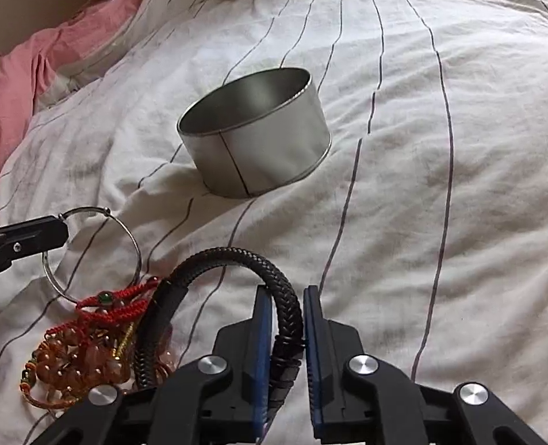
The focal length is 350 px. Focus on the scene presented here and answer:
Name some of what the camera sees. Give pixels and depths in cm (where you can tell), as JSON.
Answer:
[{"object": "red cord bracelet", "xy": [112, 303]}, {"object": "bangle", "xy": [134, 254]}, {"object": "open round metal tin", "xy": [262, 159], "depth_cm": 20.6}, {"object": "black braided bracelet", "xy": [223, 256]}]

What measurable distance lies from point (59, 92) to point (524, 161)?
26.31 inches

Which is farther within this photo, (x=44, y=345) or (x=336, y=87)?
(x=336, y=87)

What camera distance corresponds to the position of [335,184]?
7.48 inches

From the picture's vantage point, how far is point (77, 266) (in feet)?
0.690

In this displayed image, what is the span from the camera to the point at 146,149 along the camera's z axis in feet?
0.939

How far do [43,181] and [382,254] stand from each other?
0.322 m

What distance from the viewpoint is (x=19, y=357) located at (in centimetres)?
15.4

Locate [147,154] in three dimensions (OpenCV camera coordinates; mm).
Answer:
(-107, -57, 282)

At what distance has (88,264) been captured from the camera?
0.211 meters

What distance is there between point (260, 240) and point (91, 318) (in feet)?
0.341

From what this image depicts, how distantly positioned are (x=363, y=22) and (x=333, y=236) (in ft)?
1.240

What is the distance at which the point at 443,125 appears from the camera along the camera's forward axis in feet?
0.632

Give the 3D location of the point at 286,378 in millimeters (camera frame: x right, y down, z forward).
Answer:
(4, 51, 109)

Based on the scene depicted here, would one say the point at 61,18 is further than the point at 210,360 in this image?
Yes

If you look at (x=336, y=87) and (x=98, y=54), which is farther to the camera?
(x=98, y=54)

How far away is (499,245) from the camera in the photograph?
14.2 centimetres

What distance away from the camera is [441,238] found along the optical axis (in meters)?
0.156
